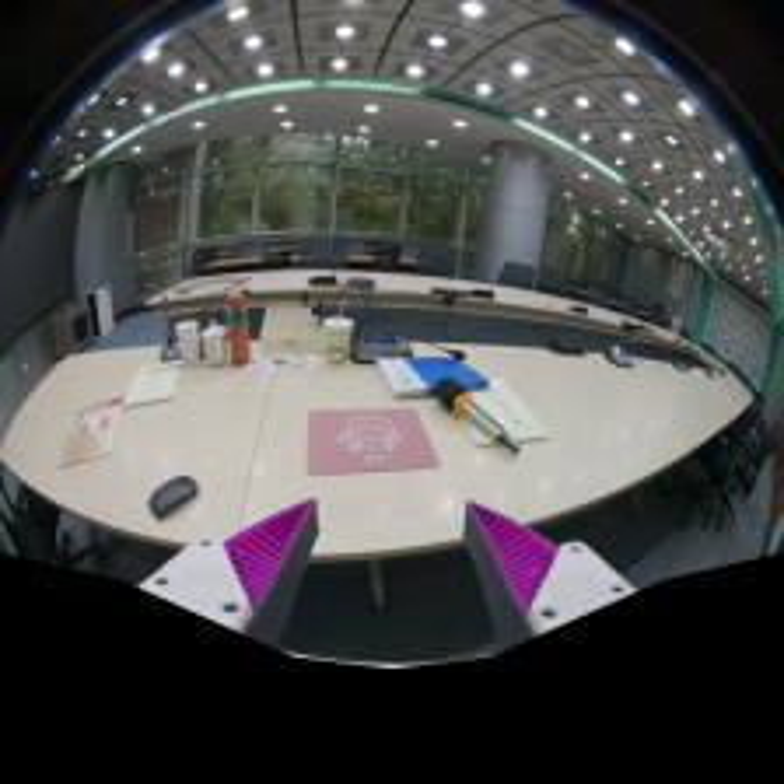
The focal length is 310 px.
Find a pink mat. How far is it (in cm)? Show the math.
Pixel: (369, 439)
Edges: (309, 442), (428, 442)
Size in pixels = 428 - 309 = 119 px
Real size ≈ 25.2 cm
Depth = focal length * real size / size in pixels = 310 * 25.2 / 119 = 65.6 cm
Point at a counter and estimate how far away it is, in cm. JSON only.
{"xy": [299, 393], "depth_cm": 77.4}
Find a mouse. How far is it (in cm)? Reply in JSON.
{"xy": [173, 495], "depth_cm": 40.0}
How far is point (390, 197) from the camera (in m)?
4.928
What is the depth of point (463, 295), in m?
2.164
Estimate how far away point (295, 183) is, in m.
4.299
